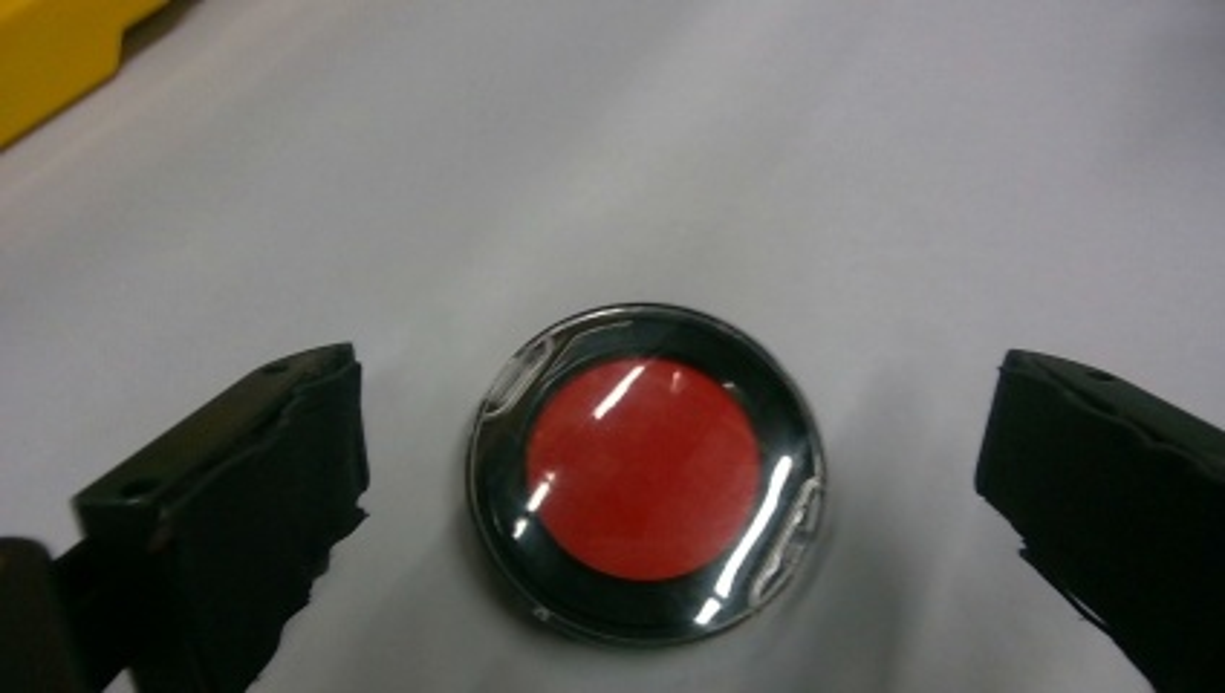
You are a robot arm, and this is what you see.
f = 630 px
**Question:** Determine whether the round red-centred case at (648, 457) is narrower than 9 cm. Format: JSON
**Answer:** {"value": true}

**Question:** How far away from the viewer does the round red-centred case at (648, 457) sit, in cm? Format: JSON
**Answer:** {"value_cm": 11.0}

